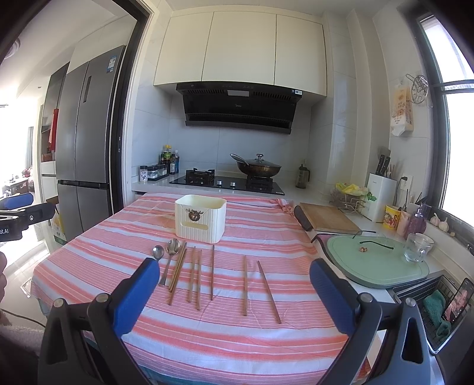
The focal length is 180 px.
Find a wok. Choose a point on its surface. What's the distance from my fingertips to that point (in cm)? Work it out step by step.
Where the fingertips would meet: at (235, 254), depth ≈ 12.9 cm
Wok: at (254, 167), depth ≈ 115.9 cm
Forward = object depth - fingertip depth = 115.9 - 12.9 = 103.0 cm
Right of the fingertips ≈ 13.1 cm
Down from the fingertips ≈ -27.6 cm
Total distance = sqrt(forward^2 + right^2 + down^2) = sqrt(103.0^2 + 13.1^2 + (-27.6)^2) = 107.4 cm
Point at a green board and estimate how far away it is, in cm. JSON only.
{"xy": [381, 268], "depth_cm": 35.6}
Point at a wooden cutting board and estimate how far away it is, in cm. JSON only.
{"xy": [325, 218], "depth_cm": 70.1}
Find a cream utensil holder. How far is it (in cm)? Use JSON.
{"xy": [200, 217], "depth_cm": 57.2}
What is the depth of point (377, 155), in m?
0.798
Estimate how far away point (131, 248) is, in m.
0.500
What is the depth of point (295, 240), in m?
0.638
